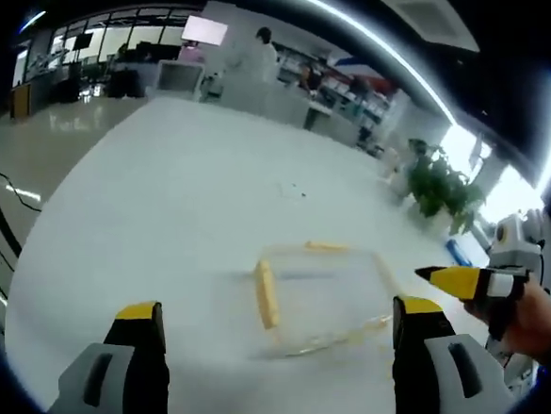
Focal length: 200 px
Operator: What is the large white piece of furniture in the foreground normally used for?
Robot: It is used for putting things on and working at.
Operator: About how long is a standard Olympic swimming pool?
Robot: 50 metres
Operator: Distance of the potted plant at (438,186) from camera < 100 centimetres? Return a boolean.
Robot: True
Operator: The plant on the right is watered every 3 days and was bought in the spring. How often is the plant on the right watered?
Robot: Every 3 days
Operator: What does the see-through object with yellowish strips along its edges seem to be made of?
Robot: Clear plastic
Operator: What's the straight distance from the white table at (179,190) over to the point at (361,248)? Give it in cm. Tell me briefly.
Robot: 36.0 centimetres
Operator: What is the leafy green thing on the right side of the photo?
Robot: A potted plant
